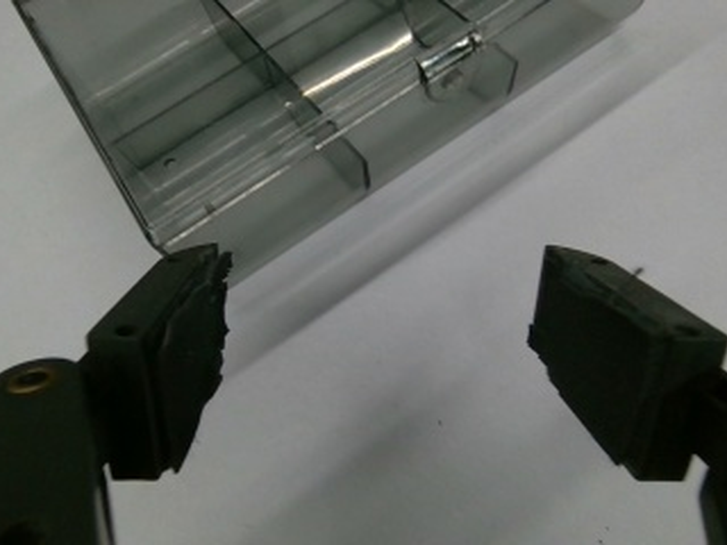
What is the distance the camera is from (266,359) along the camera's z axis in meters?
0.153

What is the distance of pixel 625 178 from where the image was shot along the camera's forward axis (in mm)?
164

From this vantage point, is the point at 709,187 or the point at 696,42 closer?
the point at 709,187

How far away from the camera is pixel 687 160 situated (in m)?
0.164

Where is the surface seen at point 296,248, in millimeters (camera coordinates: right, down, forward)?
(-23, -8, 168)

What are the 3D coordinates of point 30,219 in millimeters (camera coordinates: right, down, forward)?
(-131, -21, 188)

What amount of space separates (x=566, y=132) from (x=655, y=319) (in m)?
0.119

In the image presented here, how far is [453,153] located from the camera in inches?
6.96

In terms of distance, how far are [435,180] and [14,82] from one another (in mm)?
203

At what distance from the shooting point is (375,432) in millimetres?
140

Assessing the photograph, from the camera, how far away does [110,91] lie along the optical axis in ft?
0.668

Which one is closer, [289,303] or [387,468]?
[387,468]

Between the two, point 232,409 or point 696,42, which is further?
point 696,42

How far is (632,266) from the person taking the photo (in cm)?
15.2

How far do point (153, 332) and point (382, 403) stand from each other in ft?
0.281

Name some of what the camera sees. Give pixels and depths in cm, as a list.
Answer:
- box (296, 103): 18.5 cm

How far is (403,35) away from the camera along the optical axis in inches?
8.03

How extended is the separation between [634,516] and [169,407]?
0.117m
